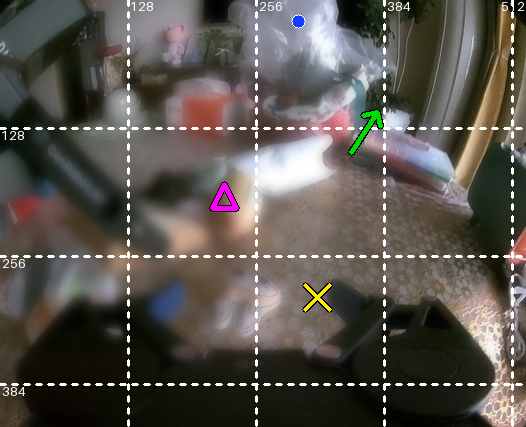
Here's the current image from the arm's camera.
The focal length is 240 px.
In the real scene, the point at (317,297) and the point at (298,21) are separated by 32.7 centimetres, point to point.
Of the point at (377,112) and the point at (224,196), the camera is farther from the point at (377,112).
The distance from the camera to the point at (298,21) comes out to 23.2 centimetres.
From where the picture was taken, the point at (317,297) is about 19.3 centimetres away.
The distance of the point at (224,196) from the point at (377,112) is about 142.2 centimetres.
